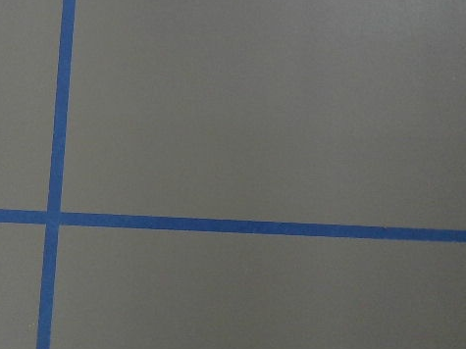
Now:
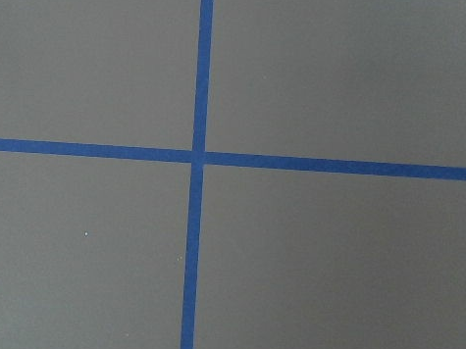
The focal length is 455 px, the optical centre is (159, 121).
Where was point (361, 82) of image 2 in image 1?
[212, 143]
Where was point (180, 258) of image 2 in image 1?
[32, 324]
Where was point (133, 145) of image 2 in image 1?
out of view
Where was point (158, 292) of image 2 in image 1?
out of view
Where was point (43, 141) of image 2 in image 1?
out of view
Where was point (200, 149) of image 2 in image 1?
[55, 210]
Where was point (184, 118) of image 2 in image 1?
[40, 178]
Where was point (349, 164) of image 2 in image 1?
[202, 222]
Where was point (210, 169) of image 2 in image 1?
[65, 230]
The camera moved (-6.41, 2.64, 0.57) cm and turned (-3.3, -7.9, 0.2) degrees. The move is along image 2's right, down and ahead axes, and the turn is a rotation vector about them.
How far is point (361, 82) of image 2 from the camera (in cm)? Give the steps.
Match in image 1: (212, 143)
Lens distortion: small
With the camera's turn undone = (212, 143) rotated by (3.3, 7.9, -0.2) degrees = (277, 117)
Parallax in x = 277 - 361 = -84 px
Pixels from centre = 277 - 159 = 118 px
Depth = (focal length * move right - pixels from centre * move ahead) / parallax = (455 * (-6.41) - 118 * 0.57) / (-84) = (-2916.55 - 67.26) / (-84) = -2983.81 / (-84) = 35.5 cm
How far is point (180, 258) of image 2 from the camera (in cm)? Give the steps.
Match in image 1: (32, 324)
Lens distortion: small
With the camera's turn undone = (32, 324) rotated by (3.3, 7.9, -0.2) degrees = (100, 289)
Parallax in x = 100 - 180 = -80 px
Pixels from centre = 100 - 159 = -59 px
Depth = (focal length * move right - pixels from centre * move ahead) / parallax = (455 * (-6.41) - (-59) * 0.57) / (-80) = (-2916.55 - (-33.63)) / (-80) = -2882.92 / (-80) = 36.0 cm
